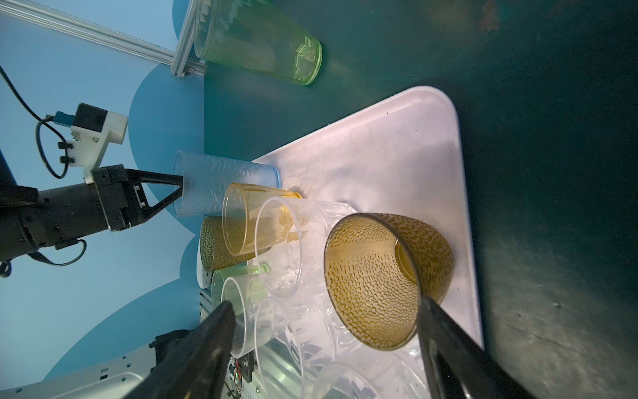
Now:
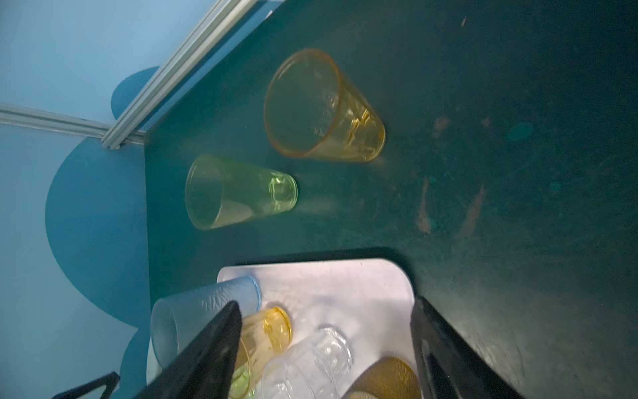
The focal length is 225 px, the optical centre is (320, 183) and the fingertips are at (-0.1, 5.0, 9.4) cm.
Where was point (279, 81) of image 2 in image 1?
out of view
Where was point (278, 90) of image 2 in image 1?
out of view
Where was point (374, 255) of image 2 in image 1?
[407, 88]
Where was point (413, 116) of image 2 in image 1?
out of view
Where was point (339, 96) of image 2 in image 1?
out of view
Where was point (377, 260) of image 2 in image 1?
[410, 98]
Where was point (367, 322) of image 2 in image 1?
[388, 187]
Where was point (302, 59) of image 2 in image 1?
out of view
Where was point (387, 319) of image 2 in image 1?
[415, 175]
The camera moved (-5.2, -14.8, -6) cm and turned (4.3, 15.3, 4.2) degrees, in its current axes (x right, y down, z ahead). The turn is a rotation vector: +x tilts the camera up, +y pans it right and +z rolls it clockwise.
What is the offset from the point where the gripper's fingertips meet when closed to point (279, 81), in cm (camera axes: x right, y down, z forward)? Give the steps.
In image 1: out of view, so can't triangulate
Depth by eye ≈ 20.3 cm
Right of the camera ≈ -3.7 cm
Down from the camera ≈ -8.6 cm
Offset = (right, down, depth) - fingertips = (-3.7, -8.6, 20.3) - (-0.1, 5.0, 9.4) = (-3.6, -13.6, 10.9) cm
Between the fingers? no
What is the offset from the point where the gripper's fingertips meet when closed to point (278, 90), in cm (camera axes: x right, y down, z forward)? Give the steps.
In image 1: out of view, so can't triangulate
Depth by eye ≈ 20.7 cm
Right of the camera ≈ -3.9 cm
Down from the camera ≈ -7.9 cm
Offset = (right, down, depth) - fingertips = (-3.9, -7.9, 20.7) - (-0.1, 5.0, 9.4) = (-3.8, -12.9, 11.3) cm
Between the fingers? no
